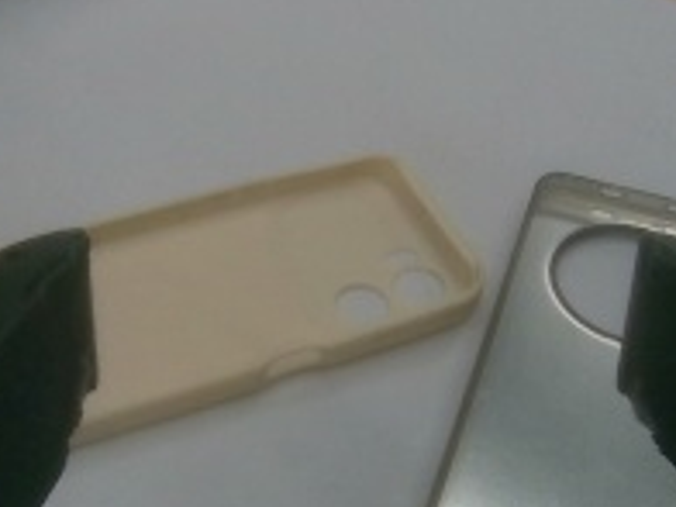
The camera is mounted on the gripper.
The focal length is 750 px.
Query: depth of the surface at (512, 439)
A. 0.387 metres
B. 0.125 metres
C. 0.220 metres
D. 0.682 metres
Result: C
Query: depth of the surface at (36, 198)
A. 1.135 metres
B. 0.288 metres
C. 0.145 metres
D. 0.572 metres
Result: B
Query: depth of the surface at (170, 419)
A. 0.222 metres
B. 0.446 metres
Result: A
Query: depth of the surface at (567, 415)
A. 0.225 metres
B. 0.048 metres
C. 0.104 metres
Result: A
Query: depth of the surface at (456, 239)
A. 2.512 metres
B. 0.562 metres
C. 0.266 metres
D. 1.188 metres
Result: C
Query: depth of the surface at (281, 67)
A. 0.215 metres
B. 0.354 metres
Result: B
